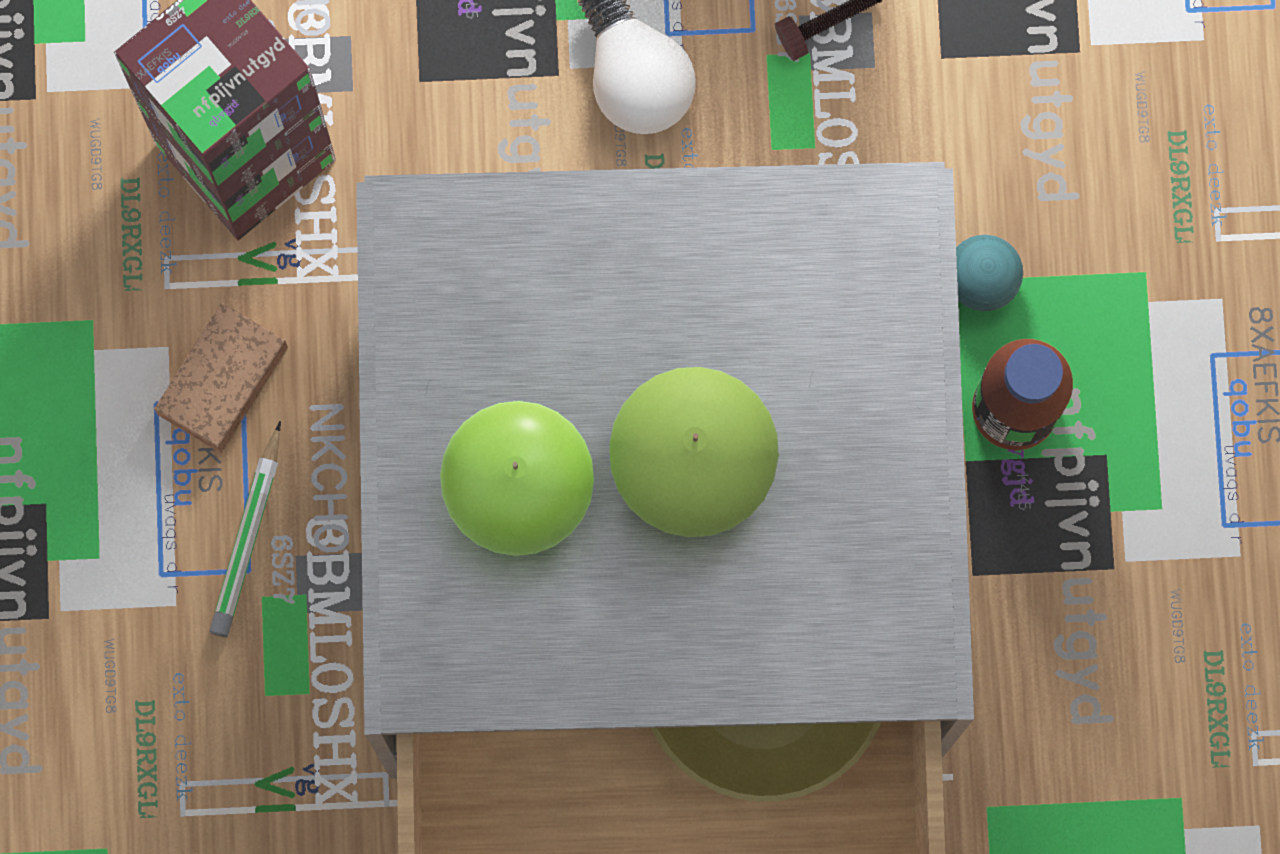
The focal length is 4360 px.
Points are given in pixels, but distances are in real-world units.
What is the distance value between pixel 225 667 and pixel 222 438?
0.127m

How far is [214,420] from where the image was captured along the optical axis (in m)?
2.407

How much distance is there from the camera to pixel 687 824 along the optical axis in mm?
2262

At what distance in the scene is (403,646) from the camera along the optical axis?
215.8cm

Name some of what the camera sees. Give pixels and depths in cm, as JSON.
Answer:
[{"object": "bolt", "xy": [812, 27], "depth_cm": 245.3}, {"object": "pencil", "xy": [246, 538], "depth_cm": 241.0}]

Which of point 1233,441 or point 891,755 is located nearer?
point 891,755

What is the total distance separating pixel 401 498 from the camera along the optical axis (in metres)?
2.170

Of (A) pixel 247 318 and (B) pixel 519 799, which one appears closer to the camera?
(B) pixel 519 799

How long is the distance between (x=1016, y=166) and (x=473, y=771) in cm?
48.2

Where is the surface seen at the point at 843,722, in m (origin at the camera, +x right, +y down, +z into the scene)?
(0.101, 0.146, 2.158)

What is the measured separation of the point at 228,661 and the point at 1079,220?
0.537 meters

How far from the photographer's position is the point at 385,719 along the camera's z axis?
215.2 cm

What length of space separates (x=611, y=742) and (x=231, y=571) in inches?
10.45

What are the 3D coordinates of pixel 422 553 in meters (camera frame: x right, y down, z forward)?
(-0.108, 0.063, 2.166)

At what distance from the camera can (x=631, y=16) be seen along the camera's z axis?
2439mm

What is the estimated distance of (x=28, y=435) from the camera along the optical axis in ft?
7.968

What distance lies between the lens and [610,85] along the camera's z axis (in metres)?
2.413
